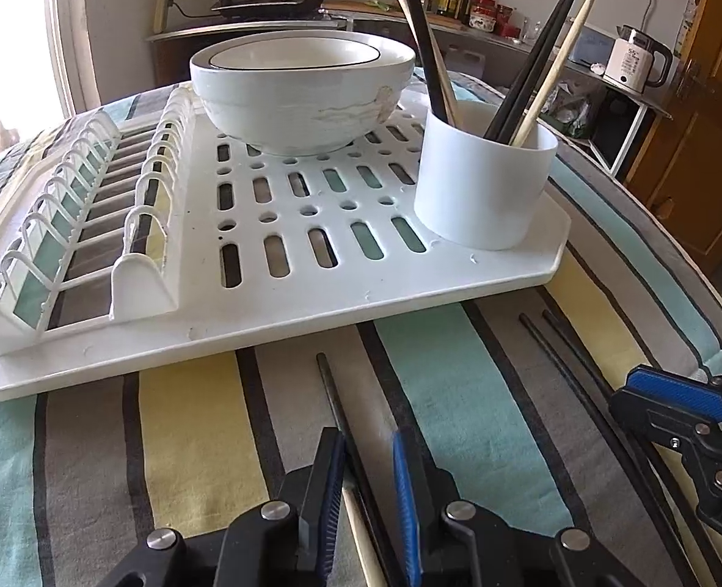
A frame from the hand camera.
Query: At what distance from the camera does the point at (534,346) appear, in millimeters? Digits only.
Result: 164
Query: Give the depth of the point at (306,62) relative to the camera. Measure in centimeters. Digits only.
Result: 25.3
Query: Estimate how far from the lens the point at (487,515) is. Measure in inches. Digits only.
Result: 2.7
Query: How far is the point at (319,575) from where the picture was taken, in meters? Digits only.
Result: 0.060
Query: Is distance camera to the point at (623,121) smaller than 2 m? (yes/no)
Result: Yes.
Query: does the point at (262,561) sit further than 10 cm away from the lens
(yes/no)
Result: No.
